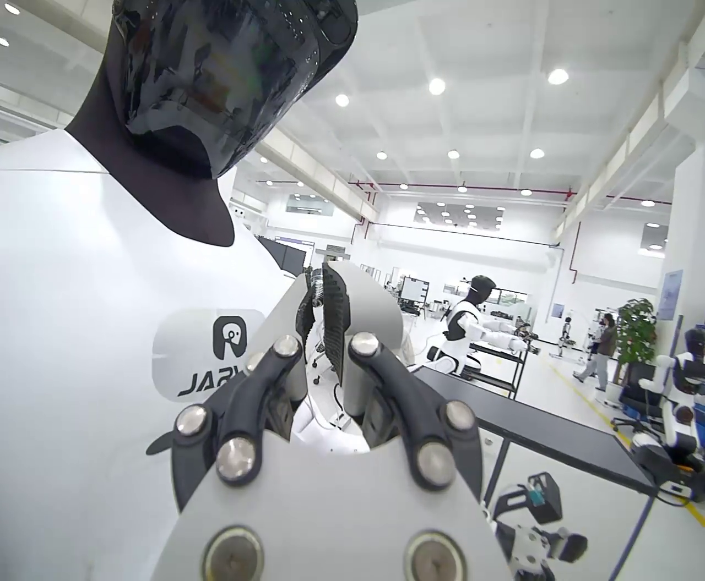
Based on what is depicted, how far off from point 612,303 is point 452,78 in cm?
583.9

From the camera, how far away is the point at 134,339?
0.154 m

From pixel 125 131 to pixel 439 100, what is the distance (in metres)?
5.412

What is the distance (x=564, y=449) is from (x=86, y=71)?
7.323 m

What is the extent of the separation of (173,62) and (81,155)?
0.095 meters

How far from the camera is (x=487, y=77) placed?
12.164 ft

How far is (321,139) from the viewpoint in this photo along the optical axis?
623.4 centimetres

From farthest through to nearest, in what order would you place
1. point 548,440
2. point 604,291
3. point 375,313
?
point 604,291
point 548,440
point 375,313

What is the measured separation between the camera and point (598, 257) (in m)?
5.735

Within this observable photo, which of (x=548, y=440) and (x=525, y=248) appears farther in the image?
(x=525, y=248)

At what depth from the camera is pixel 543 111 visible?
3965 mm

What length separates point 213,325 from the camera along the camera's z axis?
0.637 feet

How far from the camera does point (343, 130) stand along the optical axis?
5.810 metres

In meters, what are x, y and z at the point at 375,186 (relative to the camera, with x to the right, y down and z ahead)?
(1.026, -2.780, 7.818)

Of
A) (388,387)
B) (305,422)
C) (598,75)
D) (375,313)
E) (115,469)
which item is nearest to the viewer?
(388,387)

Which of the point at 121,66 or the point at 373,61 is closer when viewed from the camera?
the point at 121,66

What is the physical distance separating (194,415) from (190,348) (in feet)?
0.410

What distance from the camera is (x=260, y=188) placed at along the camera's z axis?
7.010 meters

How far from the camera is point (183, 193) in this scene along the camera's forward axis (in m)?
0.230

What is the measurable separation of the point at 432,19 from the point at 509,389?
472.5 centimetres

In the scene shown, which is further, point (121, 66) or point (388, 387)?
point (121, 66)

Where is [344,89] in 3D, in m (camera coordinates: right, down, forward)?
(0.072, -3.413, 4.644)

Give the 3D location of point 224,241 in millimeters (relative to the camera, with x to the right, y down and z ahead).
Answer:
(-106, -35, 243)
